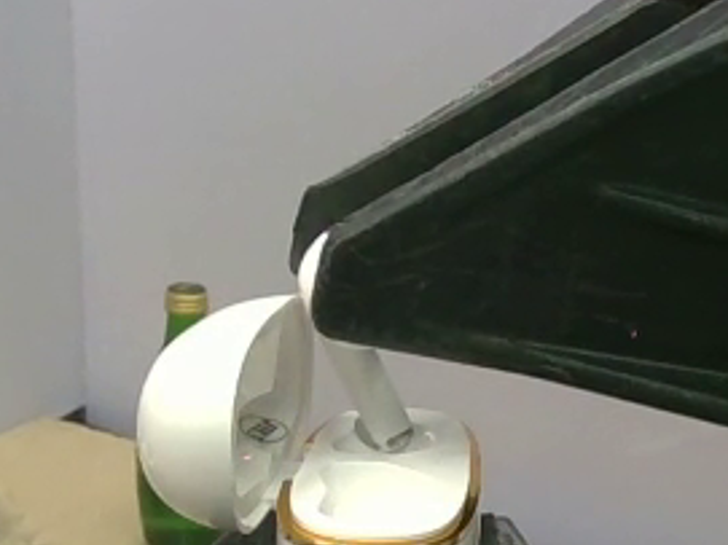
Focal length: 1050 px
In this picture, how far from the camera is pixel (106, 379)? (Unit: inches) Approximately 38.8 inches.
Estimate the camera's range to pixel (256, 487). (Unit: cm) It's about 11.5 centimeters away.
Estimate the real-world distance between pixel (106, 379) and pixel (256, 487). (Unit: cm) My estimate is 90.4 centimeters.
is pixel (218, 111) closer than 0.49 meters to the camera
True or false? false
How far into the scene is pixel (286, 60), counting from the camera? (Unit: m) About 0.822 meters.
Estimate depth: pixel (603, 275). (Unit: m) Maybe 0.126 meters.
